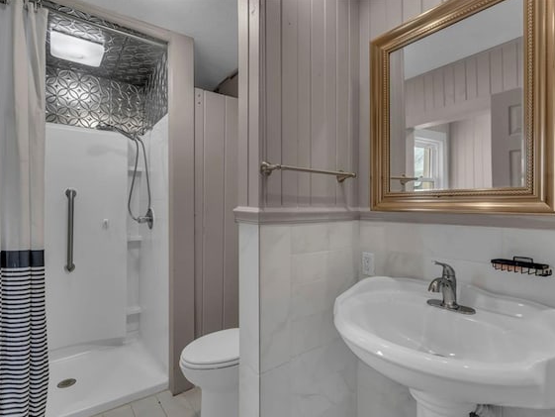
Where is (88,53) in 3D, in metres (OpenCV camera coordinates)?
(-1.32, -1.08, 2.03)

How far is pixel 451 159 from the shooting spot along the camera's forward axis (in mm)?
1108

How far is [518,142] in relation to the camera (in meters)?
0.95

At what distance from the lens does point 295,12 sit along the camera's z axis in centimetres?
114

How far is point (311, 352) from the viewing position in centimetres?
118

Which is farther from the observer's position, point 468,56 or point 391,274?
point 391,274

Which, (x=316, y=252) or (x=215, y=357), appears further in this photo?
(x=215, y=357)

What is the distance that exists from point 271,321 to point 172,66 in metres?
1.75

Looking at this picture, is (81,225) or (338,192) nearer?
(338,192)

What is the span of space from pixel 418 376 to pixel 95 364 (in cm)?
236

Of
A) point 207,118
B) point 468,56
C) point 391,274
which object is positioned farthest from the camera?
point 207,118

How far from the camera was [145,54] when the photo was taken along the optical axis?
7.17 feet

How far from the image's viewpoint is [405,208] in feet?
3.98

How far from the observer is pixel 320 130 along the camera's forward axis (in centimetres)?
124

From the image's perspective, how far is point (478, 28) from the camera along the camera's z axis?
1.05 metres

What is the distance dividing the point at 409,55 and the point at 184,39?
149 centimetres

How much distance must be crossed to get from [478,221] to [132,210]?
2455 millimetres

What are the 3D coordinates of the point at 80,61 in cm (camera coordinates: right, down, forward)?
(-144, -107, 211)

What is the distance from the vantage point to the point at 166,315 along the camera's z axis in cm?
203

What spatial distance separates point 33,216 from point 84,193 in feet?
3.61

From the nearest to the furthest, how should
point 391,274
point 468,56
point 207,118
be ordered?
1. point 468,56
2. point 391,274
3. point 207,118

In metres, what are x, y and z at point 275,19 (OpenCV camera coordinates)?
(-0.01, -0.68, 1.08)

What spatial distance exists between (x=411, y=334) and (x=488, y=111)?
798 mm
